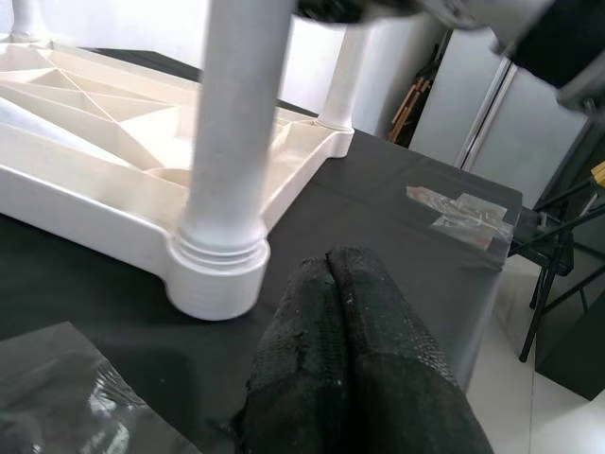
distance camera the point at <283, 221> about 0.349 m
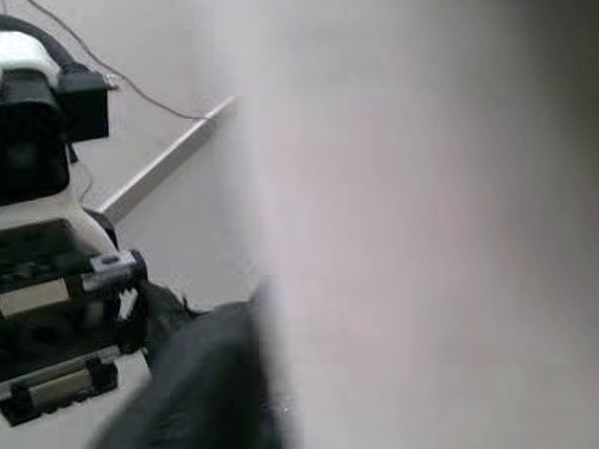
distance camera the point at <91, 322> about 0.186 m
